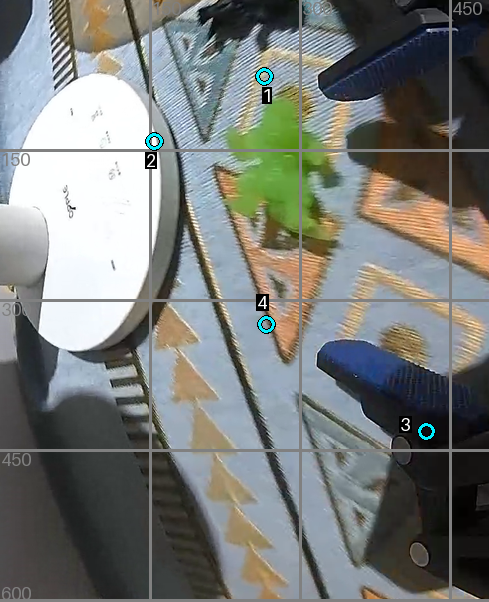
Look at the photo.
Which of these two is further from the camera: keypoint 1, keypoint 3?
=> keypoint 1
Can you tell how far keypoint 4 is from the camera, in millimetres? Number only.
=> 152
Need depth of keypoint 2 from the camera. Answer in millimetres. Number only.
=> 155
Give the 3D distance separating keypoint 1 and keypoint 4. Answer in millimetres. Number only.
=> 101
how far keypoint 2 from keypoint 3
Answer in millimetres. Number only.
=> 148
